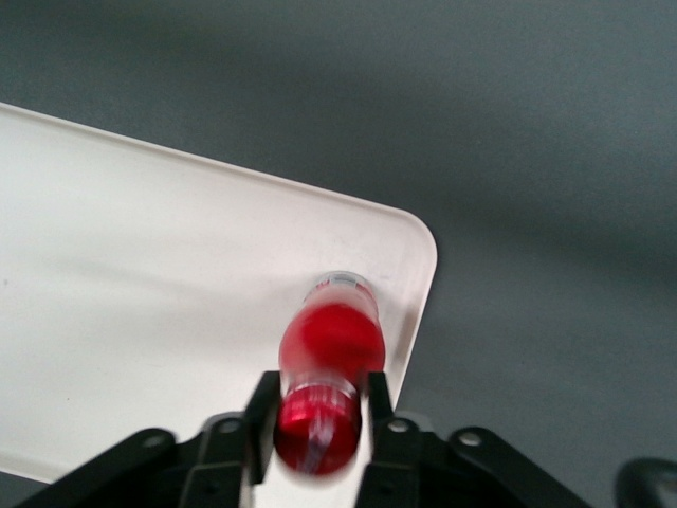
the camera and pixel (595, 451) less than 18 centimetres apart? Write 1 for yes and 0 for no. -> 0
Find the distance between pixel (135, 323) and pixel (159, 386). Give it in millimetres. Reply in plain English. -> In the real scene, pixel (135, 323) and pixel (159, 386) are separated by 52 millimetres, point to point.
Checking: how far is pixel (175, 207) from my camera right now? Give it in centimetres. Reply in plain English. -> The depth of pixel (175, 207) is 30.4 centimetres.
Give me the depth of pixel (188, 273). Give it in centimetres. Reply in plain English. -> Pixel (188, 273) sits 30.7 centimetres from the camera.
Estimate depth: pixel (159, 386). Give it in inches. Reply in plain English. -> The depth of pixel (159, 386) is 12.3 inches.
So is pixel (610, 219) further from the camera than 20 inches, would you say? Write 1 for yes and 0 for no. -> 0
